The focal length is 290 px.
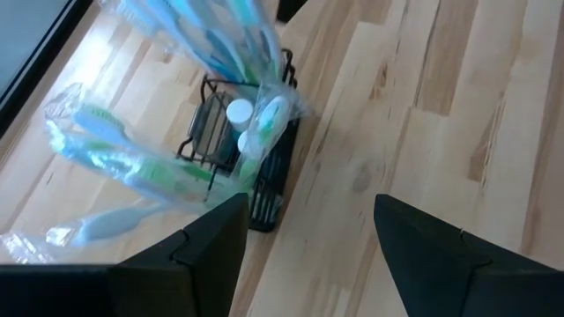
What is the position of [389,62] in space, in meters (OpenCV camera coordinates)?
(0.128, -0.120, 0.343)

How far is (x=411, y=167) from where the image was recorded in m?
0.302

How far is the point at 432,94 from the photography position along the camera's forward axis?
323mm

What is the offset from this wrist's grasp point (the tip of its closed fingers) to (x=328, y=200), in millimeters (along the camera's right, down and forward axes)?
(37, 23, 195)

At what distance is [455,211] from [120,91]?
43.2 cm

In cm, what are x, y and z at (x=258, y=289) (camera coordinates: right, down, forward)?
(-2.5, 13.0, 28.7)

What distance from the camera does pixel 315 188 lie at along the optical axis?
0.310 meters

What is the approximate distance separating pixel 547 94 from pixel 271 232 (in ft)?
1.087

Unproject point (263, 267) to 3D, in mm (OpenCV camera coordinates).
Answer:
(-21, 109, 293)

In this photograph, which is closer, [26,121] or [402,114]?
[402,114]

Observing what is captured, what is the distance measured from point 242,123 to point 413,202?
0.626ft

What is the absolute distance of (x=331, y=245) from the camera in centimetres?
29.0

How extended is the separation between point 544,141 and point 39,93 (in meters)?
0.632

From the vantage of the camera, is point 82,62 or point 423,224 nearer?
point 423,224

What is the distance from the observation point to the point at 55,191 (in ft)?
1.160

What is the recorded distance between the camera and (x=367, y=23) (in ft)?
1.194

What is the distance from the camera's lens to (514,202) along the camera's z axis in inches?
10.94

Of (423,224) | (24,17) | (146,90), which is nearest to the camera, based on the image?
(423,224)

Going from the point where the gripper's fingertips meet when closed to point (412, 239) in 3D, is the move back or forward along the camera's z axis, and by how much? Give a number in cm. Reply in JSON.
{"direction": "back", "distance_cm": 3.1}

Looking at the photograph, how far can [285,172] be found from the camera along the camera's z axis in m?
0.310

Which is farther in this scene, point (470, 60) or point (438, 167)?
point (470, 60)

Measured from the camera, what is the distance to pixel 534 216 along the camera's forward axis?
27.2 centimetres

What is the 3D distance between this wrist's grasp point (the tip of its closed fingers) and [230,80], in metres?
0.164

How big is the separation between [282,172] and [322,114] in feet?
0.283

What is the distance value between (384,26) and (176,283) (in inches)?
15.37

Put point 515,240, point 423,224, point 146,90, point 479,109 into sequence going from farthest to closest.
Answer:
point 146,90
point 479,109
point 515,240
point 423,224

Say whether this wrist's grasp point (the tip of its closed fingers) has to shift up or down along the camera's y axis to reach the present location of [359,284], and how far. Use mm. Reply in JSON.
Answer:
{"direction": "down", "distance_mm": 101}
